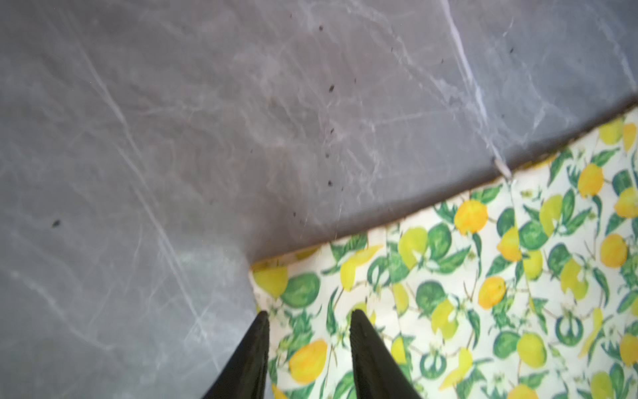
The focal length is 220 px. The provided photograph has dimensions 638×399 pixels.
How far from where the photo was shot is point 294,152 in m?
0.131

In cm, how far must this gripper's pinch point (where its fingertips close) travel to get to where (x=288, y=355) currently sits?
5.4

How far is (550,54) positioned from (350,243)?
18.2cm

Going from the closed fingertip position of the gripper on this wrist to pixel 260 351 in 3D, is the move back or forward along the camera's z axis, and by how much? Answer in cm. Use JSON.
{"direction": "back", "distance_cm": 2.5}

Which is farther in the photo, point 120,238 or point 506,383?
point 506,383

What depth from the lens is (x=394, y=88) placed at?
13.7cm

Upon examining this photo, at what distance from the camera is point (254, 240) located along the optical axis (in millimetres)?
131

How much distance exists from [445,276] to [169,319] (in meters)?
0.170

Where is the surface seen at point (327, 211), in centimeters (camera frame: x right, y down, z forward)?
(0.9, 0.9, 13.6)

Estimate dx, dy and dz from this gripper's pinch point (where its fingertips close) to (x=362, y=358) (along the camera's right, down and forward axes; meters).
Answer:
(0.017, 0.002, -0.018)

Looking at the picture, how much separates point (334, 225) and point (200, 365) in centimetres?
11.0

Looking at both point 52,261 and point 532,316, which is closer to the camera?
point 52,261

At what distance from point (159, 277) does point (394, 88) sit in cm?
17.2

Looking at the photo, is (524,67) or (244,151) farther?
(524,67)

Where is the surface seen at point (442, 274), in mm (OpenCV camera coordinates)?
(85, 48, 146)

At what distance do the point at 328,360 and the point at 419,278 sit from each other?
0.075 m

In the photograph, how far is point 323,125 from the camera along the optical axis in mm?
133

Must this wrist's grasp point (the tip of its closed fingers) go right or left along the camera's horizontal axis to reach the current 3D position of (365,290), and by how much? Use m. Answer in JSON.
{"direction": "right", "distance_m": 0.033}

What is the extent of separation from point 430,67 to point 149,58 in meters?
0.162

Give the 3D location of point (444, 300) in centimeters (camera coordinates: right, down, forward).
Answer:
(8.7, 6.5, 14.8)

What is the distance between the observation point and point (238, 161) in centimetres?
12.7

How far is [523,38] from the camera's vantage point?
148mm

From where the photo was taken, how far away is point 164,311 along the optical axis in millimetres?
126

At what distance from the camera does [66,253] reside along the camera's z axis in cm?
11.8

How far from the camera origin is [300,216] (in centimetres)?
13.4
